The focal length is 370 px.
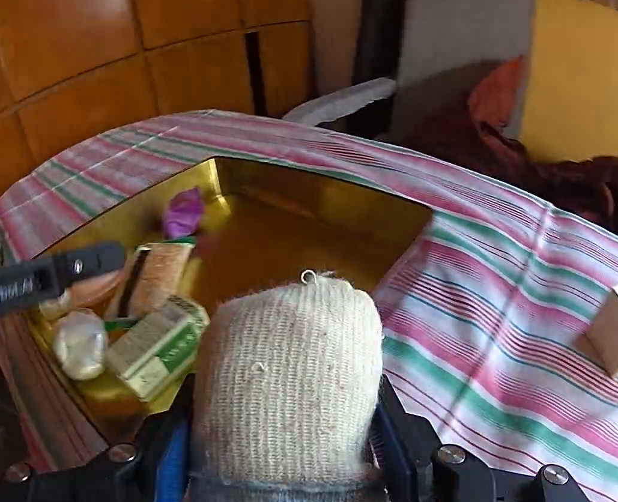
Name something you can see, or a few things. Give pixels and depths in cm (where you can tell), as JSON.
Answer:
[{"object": "dark red garment", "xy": [605, 184]}, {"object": "green-and-white carton", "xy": [159, 341], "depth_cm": 21.0}, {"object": "gold box", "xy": [324, 191], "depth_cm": 35.2}, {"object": "rolled cream knit sock", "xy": [287, 393], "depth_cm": 8.4}]

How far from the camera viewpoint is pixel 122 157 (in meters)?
0.601

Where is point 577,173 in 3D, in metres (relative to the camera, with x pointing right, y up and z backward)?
(0.549, 0.170, -0.596)

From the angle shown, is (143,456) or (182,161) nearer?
(143,456)

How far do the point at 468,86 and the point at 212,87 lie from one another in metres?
0.763

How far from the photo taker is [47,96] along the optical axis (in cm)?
66.1

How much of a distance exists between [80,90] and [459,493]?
1.004 meters

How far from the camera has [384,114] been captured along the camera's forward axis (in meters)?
1.058

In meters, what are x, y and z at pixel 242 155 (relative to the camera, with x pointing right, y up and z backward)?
(-0.098, 0.145, -0.535)

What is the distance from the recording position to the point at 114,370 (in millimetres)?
194

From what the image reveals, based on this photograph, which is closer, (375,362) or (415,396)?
(375,362)

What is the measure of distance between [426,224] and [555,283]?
144 millimetres

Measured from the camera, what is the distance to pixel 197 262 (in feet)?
1.092

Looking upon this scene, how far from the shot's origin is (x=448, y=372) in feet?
0.726

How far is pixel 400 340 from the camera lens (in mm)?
243

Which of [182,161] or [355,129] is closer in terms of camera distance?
[182,161]

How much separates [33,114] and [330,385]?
3.055 ft

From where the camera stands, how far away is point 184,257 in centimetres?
31.3
